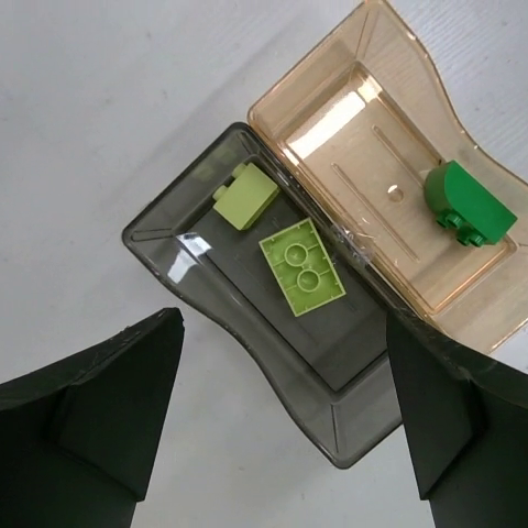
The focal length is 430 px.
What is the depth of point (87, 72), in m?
0.252
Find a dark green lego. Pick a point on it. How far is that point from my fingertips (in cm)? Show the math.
Where the fingertips would meet: at (281, 317), depth: about 14.9 cm
Dark green lego: at (464, 206), depth: about 22.4 cm
Forward = object depth - fingertip depth = 22.4 - 14.9 = 7.5 cm
Right of the fingertips: about 9.3 cm
Down from the fingertips: about -5.0 cm
Total distance = sqrt(forward^2 + right^2 + down^2) = sqrt(7.5^2 + 9.3^2 + (-5.0)^2) = 13.0 cm
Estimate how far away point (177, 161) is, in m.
0.258
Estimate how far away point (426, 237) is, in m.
0.261
